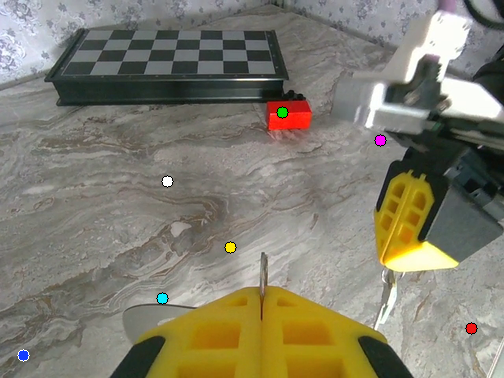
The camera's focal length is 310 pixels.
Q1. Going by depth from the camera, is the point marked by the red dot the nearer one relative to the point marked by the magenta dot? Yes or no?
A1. Yes.

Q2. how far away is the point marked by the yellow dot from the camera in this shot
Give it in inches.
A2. 12.6

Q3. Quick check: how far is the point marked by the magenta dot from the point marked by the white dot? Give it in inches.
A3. 11.9

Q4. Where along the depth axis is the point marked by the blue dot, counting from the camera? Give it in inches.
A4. 9.7

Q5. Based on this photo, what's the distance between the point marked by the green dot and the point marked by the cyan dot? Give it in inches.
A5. 11.1

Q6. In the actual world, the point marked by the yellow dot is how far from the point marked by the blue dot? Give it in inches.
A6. 7.5

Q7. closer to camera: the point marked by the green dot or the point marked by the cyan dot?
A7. point marked by the cyan dot

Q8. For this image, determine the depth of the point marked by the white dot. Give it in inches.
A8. 14.8

